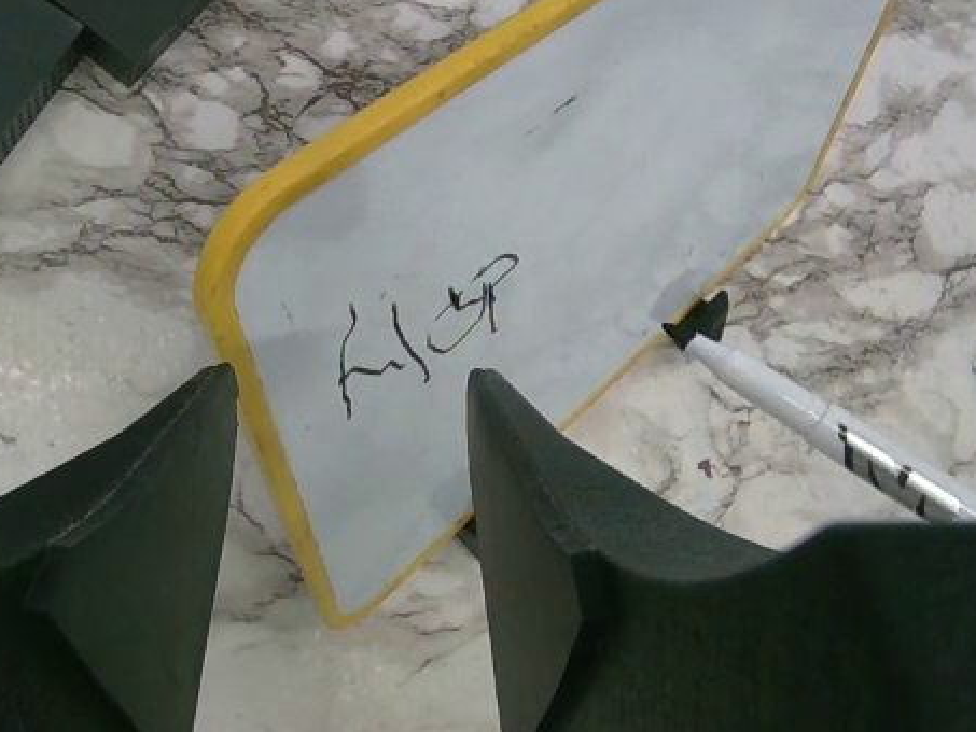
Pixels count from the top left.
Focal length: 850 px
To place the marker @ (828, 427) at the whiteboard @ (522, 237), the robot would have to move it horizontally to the left in the image.
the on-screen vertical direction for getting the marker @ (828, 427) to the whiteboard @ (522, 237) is up
